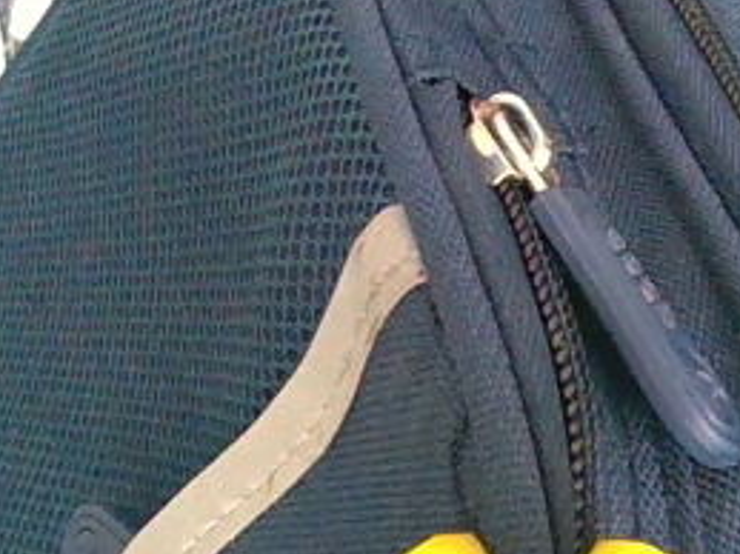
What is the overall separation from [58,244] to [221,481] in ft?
0.15

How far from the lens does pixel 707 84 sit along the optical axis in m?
0.12

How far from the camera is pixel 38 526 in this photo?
0.17 meters

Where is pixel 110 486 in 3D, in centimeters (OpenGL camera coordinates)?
(-3.5, -2.9, -16.4)

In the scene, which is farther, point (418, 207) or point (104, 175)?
point (104, 175)

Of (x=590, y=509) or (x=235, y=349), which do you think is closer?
(x=590, y=509)

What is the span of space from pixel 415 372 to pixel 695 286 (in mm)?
31

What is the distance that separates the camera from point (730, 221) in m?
0.12

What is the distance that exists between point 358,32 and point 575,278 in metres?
0.04

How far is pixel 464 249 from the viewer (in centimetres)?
10.7

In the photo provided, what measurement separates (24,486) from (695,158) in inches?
4.39

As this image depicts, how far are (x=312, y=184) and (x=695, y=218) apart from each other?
4.3 centimetres

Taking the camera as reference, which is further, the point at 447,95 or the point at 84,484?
the point at 84,484

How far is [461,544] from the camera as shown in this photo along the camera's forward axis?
0.300 ft

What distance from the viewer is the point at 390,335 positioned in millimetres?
122

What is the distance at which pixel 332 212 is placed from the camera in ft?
0.41

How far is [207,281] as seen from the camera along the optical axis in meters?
0.15

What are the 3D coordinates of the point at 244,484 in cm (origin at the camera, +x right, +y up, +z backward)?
(-1.5, -2.5, -14.2)

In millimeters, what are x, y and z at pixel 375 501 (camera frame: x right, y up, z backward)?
(1, -24, -123)

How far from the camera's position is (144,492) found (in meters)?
0.16

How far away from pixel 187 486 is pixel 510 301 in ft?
0.21
